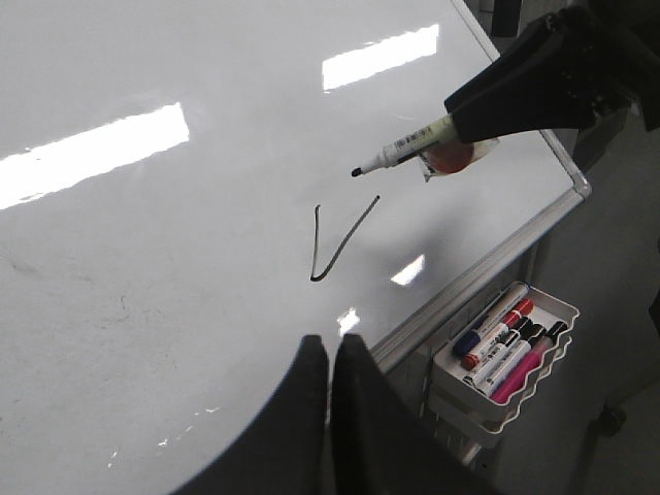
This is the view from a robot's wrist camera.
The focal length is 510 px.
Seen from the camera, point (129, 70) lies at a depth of 32.4cm.
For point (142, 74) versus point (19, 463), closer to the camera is point (19, 463).
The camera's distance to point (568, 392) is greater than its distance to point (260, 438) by 133.1cm.
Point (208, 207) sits 31.9cm from the camera.
